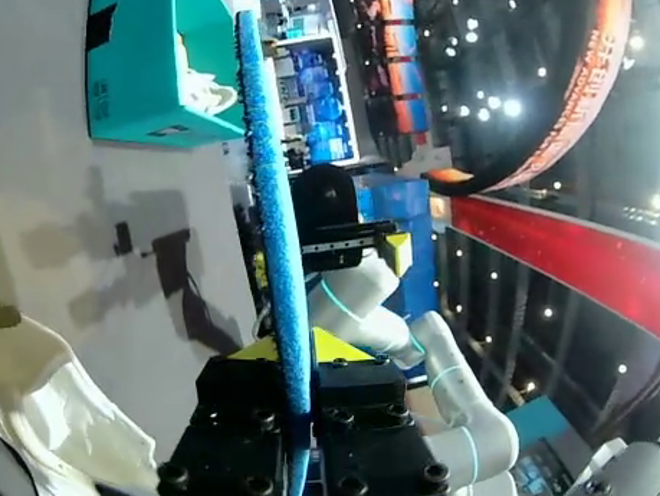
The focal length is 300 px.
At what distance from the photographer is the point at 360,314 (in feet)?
1.61

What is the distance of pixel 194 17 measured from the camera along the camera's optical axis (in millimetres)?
467

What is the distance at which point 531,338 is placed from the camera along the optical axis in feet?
17.25

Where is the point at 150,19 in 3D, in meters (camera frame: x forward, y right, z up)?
(0.233, -0.210, 0.263)

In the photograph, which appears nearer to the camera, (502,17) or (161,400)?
(161,400)

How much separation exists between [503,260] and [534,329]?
172.7 cm

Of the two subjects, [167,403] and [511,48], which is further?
[511,48]

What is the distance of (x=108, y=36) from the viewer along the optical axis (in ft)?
0.76

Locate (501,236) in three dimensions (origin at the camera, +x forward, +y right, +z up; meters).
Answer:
(5.271, 3.339, 0.151)

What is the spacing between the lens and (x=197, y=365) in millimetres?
508

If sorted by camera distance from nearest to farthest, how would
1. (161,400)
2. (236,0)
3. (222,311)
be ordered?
(161,400) → (222,311) → (236,0)

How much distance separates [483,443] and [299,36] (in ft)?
25.40

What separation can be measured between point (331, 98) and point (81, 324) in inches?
284.38

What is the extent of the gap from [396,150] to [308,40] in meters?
3.44

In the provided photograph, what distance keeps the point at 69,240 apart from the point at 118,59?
8.73 inches

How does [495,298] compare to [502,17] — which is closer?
[502,17]

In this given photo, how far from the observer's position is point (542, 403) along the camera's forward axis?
1317 millimetres

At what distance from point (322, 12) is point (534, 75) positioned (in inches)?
195.61

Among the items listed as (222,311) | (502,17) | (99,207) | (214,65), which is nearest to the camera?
(99,207)

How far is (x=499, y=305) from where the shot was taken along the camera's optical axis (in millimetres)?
6336

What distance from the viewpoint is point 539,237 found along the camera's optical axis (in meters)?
4.28

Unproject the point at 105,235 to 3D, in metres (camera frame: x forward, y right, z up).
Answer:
(0.306, -0.279, 0.009)

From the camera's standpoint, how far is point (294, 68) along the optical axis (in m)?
6.27
